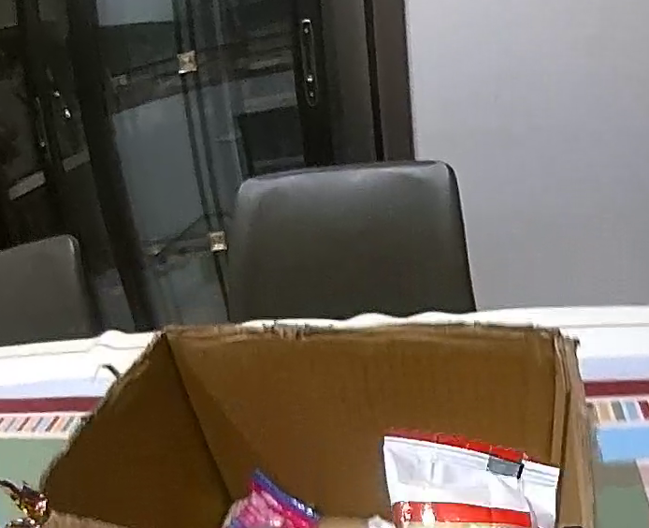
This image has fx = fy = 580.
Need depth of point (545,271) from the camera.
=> Approx. 133 centimeters.
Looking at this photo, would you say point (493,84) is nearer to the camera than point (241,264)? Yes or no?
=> No.
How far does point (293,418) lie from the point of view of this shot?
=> Approx. 33 centimeters.
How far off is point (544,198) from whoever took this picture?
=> Approx. 127 centimeters.
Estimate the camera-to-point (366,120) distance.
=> Approx. 140 centimeters.
